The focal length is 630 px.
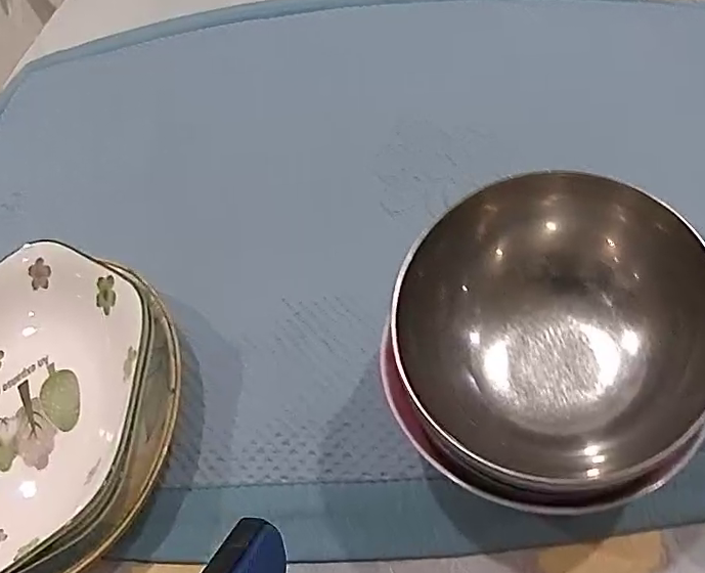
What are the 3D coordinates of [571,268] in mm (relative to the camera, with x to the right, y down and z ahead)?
(84, -8, 234)

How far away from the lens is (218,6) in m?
0.62

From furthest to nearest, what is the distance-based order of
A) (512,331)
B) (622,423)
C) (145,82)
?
(145,82) → (512,331) → (622,423)

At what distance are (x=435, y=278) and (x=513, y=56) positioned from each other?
0.31 m

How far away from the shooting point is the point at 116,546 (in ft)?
0.91

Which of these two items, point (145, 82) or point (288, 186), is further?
point (145, 82)

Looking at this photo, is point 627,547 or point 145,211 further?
point 145,211

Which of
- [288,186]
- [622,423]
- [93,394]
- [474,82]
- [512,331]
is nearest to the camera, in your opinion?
[622,423]

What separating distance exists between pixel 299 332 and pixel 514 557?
0.16m

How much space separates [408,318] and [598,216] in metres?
0.08

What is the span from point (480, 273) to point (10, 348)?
0.28m

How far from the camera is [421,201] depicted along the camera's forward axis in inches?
15.06

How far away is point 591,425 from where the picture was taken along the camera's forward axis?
214 millimetres

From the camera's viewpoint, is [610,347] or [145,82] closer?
[610,347]

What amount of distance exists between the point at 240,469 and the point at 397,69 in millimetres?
325

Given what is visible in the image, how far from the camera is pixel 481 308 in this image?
0.784 feet

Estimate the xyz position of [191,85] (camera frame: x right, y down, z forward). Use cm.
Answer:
(-14.1, -16.9, 50.6)

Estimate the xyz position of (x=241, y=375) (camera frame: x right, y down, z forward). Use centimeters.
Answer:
(-5.9, 4.5, 32.7)

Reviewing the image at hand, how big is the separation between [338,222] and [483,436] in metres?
0.20

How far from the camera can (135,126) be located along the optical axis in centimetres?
48.4

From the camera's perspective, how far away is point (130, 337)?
0.30 m

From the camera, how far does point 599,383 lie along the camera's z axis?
0.22 metres

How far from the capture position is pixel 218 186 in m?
0.42
